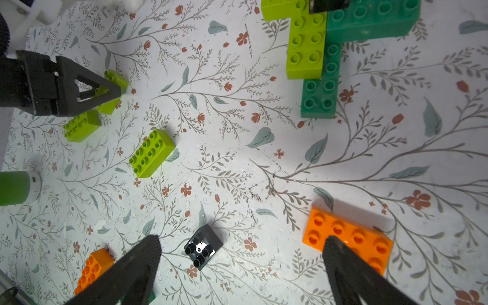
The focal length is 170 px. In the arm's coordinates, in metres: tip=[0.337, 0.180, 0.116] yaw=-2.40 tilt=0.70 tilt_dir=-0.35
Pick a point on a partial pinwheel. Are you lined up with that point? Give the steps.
Partial pinwheel: at (308, 52)
Going straight down, the gripper lands at: (276, 211)
Gap right in the picture ≈ 0.040 m
Gap up in the picture ≈ 0.140 m
Picture right, in the arm's axes = (cos(yaw), sin(yaw)) = (cos(-2.40), sin(-2.40)) = (-0.737, -0.675)
Picture up, in the arm's axes = (-sin(yaw), cos(yaw)) = (0.675, -0.737)
Move = gap right * picture right + gap up * picture up = 0.040 * (-0.737, -0.675) + 0.140 * (0.675, -0.737) = (0.065, -0.130) m
Target = tip + move = (0.337, 0.180) + (0.065, -0.130) = (0.402, 0.050) m
Length of the move = sqrt(0.065^2 + (-0.130)^2) = 0.145 m
Lined up (within 0.02 m)? 0.145 >= 0.02, so no
